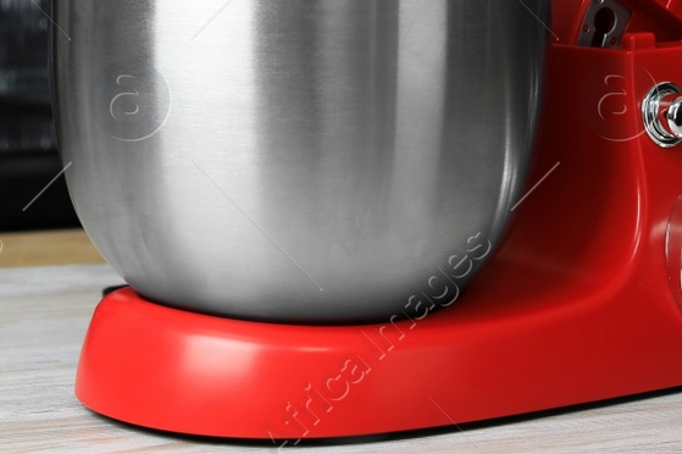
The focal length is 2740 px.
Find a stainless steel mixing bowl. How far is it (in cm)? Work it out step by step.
Position in the image: (295, 108)
Opposite edges: (61, 100), (533, 116)
Span in pixels = sqrt((533 - 61)**2 + (116 - 100)**2) = 472 px
Real span ~ 20.8 cm
Distance = focal length * real span / span in pixels = 2740 * 20.8 / 472 = 120.7 cm
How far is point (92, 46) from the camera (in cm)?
122.4
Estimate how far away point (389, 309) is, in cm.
123.6
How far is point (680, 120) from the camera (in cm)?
131.3
